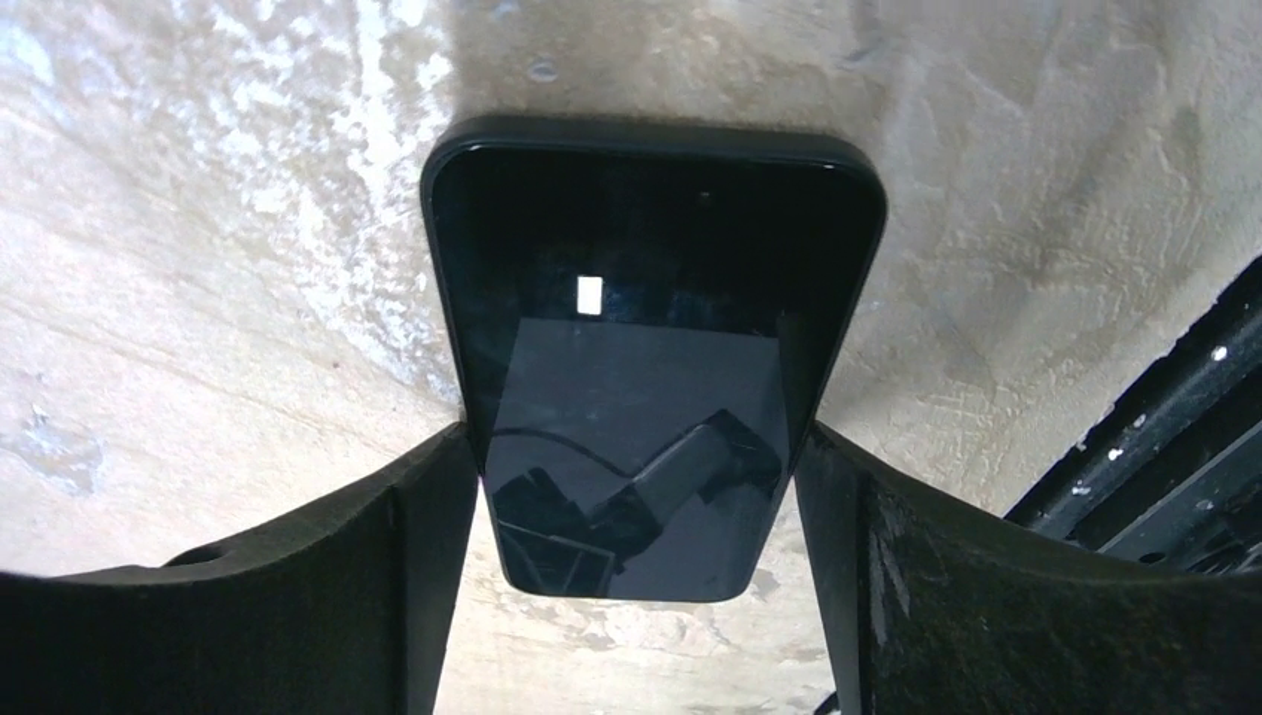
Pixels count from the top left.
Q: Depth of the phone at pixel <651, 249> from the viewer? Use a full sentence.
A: The phone at pixel <651, 249> sits 106 mm from the camera.
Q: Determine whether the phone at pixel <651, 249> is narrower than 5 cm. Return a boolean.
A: false
